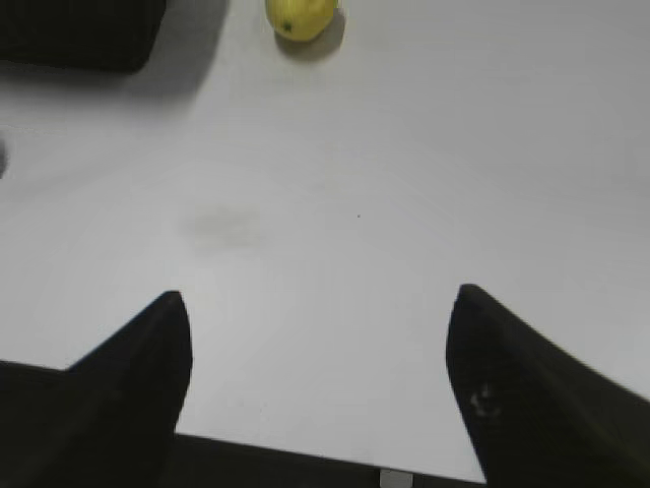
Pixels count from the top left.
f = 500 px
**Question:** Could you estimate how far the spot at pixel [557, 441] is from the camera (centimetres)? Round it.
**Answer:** 7 centimetres from the camera.

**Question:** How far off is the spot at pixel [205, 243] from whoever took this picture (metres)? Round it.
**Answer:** Roughly 0.38 metres.

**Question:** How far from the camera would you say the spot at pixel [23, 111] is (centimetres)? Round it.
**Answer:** I'd estimate 44 centimetres.

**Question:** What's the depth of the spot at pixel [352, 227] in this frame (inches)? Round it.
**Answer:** 15 inches from the camera.

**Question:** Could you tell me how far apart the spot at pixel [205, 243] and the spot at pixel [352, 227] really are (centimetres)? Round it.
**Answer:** Estimated: 11 centimetres.

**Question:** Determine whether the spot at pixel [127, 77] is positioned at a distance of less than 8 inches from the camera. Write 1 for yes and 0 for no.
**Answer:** 0

